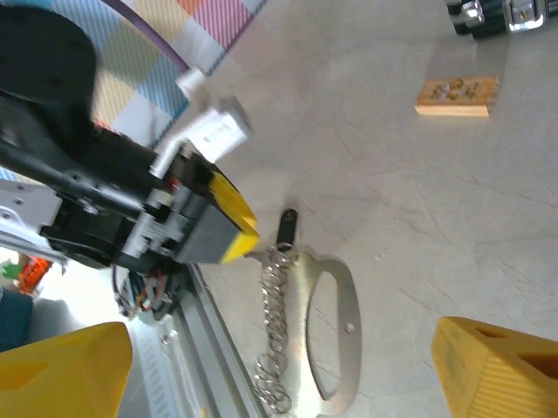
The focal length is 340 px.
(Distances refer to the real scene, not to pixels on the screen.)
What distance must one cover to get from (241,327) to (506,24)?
35.6 centimetres

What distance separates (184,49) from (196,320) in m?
0.519

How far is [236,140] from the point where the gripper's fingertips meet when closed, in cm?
17.1

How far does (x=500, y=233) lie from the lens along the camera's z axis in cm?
23.4

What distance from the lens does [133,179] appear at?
0.808ft

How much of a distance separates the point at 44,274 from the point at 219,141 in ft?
2.542

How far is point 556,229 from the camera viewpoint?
21.5 centimetres

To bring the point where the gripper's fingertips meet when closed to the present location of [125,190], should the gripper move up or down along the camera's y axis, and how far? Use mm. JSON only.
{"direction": "up", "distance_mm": 49}

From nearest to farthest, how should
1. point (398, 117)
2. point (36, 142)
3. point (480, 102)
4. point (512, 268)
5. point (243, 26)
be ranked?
point (36, 142), point (512, 268), point (480, 102), point (398, 117), point (243, 26)

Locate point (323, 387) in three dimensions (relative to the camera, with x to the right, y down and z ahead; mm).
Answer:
(39, 140, 268)

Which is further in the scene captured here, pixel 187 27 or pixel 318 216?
pixel 187 27

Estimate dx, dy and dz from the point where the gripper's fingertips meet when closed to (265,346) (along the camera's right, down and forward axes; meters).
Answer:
(-0.010, 0.092, 0.227)

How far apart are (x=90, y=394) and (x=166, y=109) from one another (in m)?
0.700

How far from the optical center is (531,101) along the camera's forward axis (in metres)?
0.256

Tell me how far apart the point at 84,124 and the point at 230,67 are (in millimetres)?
461

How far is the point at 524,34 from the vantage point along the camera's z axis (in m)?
0.281

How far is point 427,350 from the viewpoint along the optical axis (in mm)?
234

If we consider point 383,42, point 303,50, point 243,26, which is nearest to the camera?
point 383,42

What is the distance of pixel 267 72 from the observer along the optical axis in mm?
521

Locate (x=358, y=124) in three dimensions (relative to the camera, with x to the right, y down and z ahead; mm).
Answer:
(88, -89, 358)

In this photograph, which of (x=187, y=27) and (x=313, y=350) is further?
(x=187, y=27)

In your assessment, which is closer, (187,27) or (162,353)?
(162,353)

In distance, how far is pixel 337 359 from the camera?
10.67 inches

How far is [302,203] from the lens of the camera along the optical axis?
364 millimetres

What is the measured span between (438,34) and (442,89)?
88 millimetres

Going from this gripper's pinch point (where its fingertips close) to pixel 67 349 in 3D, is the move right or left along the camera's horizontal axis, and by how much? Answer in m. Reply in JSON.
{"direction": "left", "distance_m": 0.047}

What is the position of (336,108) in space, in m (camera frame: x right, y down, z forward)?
(0.071, -0.116, 0.390)
